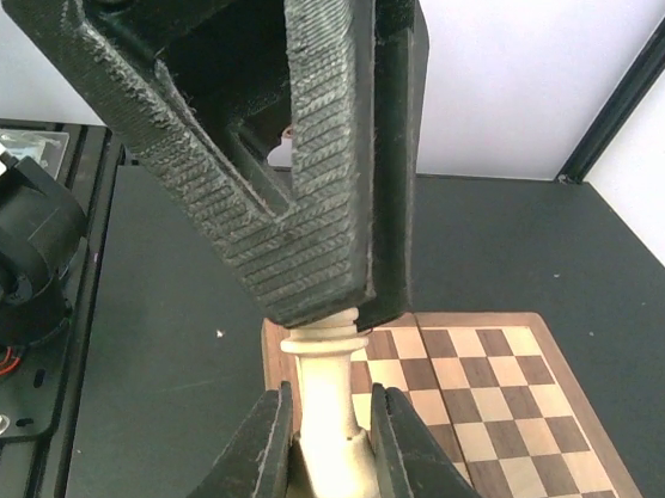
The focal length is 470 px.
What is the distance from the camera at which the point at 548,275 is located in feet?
1.91

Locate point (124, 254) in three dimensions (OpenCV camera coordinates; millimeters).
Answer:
(-208, 6, 462)

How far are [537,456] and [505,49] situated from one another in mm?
514

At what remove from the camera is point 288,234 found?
0.07 metres

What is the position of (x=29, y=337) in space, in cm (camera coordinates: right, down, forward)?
(-23.3, 6.8, 34.9)

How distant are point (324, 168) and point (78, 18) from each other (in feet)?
0.16

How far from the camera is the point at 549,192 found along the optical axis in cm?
72.3

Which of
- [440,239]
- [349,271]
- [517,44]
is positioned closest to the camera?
[349,271]

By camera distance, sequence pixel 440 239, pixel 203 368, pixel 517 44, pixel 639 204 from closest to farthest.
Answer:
pixel 203 368, pixel 440 239, pixel 517 44, pixel 639 204

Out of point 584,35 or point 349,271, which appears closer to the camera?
point 349,271

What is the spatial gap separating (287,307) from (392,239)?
0.03 meters

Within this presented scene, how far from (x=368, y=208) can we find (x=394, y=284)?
0.03 metres

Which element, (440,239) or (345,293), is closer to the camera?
(345,293)

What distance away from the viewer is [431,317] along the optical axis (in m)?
0.46

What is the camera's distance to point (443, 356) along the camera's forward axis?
0.43 meters

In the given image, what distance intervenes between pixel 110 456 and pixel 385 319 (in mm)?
325

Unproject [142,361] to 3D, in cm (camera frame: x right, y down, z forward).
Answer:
(-15.9, 9.4, 38.6)

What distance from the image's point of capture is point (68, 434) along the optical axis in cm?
33.5

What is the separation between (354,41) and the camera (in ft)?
0.22

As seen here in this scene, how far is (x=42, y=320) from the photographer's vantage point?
0.35 metres

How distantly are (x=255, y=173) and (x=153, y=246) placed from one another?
0.41m

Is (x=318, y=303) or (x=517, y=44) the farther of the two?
(x=517, y=44)

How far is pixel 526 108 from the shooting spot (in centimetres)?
71.9
